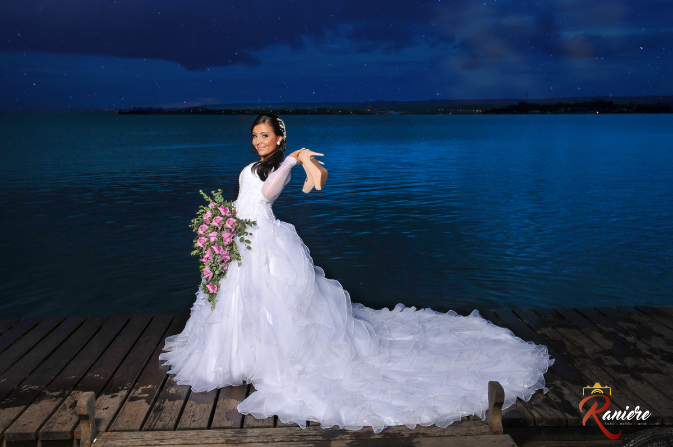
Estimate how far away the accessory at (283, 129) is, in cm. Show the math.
Endpoints: (278, 117), (285, 140)
Real span ~ 13.8 cm
Span in pixels = sqrt((285 - 278)**2 + (140 - 117)**2) = 24 px
Focal length ~ 730 px
Depth = focal length * real span / span in pixels = 730 * 13.8 / 24 = 419.8 cm
